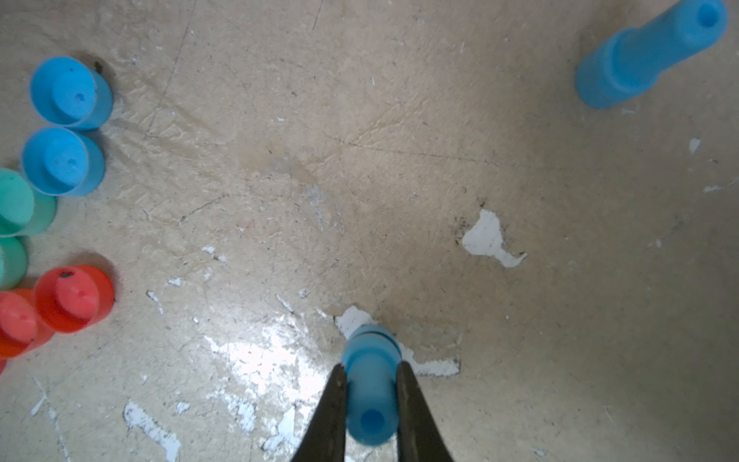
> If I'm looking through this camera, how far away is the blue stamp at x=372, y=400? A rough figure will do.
0.08 metres
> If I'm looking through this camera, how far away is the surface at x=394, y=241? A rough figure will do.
0.12 metres
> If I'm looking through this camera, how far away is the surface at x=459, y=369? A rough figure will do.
0.12 metres
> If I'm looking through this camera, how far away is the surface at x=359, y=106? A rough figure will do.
0.12 metres
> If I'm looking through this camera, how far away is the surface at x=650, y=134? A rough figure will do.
0.13 metres
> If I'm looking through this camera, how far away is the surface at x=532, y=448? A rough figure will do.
0.13 metres
